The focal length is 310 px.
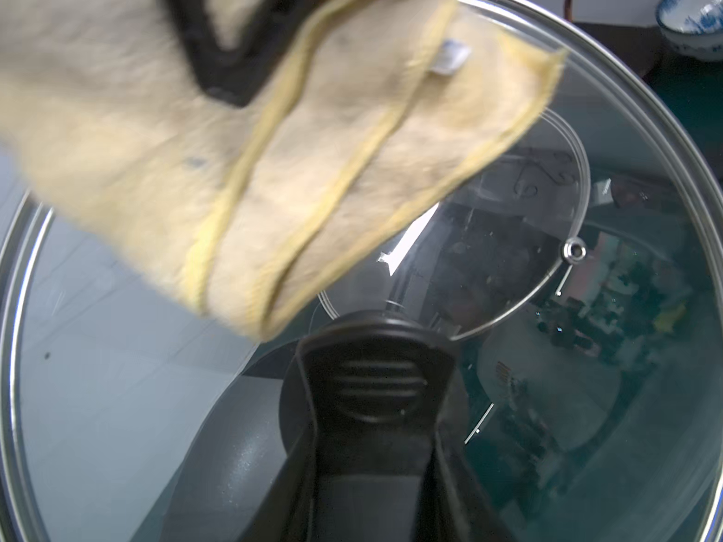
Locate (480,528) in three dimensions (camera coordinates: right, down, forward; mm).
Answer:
(24, 47, 61)

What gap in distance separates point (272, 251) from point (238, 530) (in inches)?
13.83

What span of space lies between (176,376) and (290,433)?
1.412ft

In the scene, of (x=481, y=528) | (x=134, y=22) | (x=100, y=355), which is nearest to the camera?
(x=481, y=528)

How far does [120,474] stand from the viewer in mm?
426

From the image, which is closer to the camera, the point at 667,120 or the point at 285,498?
the point at 285,498

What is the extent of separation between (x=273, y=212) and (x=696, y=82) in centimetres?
47.6

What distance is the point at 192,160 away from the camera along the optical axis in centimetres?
10.2

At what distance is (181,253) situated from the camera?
0.324 feet

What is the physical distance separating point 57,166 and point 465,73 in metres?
0.140

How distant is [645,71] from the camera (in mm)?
336

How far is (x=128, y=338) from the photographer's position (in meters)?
0.410

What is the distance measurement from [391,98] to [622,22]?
0.530m

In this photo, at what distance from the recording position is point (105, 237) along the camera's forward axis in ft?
0.347

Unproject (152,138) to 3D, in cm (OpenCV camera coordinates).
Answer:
(-6.8, -4.0, 10.3)

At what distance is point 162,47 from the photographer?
95mm

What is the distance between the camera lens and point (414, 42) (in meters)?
0.097

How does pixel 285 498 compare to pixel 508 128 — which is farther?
pixel 508 128

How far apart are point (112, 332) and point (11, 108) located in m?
0.375

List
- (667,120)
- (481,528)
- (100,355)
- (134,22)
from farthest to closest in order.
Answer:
(100,355), (667,120), (134,22), (481,528)

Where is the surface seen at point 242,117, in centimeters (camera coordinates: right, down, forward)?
(-3.8, -4.7, 10.2)

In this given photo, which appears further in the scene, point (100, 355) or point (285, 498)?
point (100, 355)

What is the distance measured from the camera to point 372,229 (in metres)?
0.108
